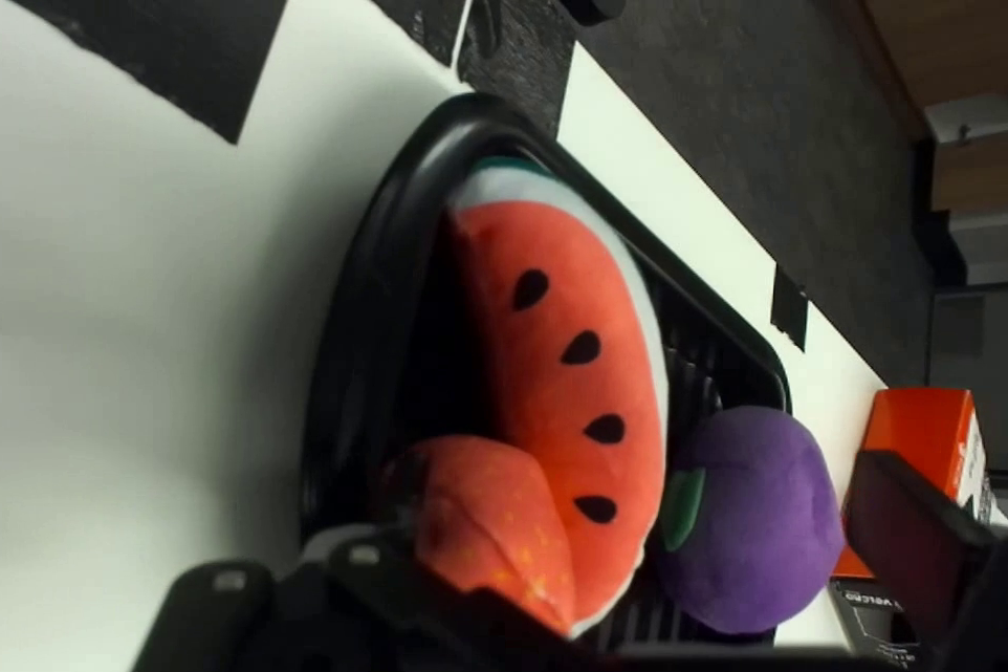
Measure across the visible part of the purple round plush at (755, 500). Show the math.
Actual size ≈ 8.3 cm
Opposite edges: (740, 634), (766, 408)
Apparent size = √((766 − 740)² + (634 − 408)²) = 227 px
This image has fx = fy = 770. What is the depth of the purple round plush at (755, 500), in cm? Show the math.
Distance = focal length × actual size ÷ apparent size = 770 × 8.3 ÷ 227 = 28.2 cm
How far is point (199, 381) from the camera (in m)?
0.163
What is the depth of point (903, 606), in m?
0.138
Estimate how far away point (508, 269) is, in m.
0.186
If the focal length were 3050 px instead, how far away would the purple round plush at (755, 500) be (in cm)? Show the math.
Distance = focal length × actual size ÷ apparent size = 3050 × 8.3 ÷ 227 = 111.5 cm
